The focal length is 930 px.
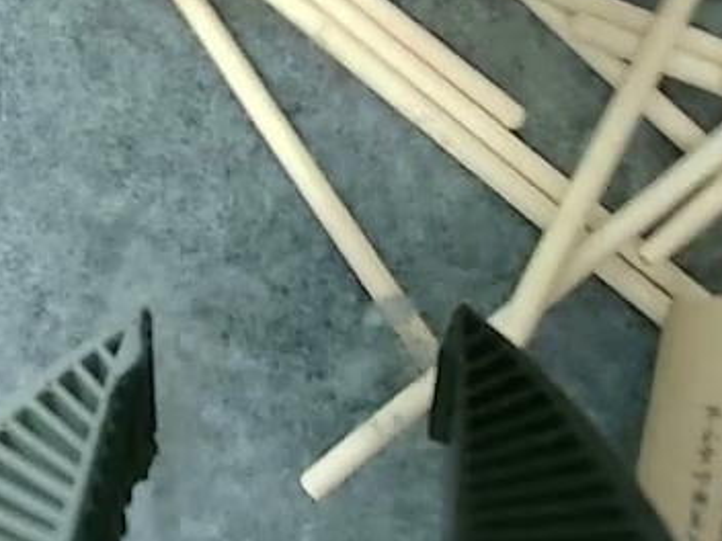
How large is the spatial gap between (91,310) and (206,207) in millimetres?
29

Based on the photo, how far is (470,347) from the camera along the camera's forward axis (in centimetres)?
12.7

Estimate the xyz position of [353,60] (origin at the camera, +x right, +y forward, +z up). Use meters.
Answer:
(-0.001, 0.173, 0.039)

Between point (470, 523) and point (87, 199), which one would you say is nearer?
point (470, 523)

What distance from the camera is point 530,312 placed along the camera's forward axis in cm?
17.3

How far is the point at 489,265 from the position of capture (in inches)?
7.21

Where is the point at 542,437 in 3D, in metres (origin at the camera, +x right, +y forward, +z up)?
(0.020, 0.109, -0.018)

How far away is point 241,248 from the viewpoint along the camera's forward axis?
17.4 cm

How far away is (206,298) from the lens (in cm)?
17.4

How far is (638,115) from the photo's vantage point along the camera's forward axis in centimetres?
18.3

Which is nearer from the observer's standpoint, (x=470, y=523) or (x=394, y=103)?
(x=470, y=523)

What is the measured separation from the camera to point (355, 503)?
18.2 cm

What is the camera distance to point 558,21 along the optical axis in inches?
7.17

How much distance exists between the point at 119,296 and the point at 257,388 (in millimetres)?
31

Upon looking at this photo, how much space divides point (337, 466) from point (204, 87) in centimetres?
7.5

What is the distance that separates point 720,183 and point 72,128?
0.121m

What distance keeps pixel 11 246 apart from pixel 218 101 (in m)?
0.047

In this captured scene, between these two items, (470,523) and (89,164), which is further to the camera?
(89,164)

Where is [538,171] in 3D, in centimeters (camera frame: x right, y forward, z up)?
(3.3, 17.9, 1.9)

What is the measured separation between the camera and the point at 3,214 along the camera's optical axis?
16.7 centimetres

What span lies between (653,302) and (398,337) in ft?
0.157
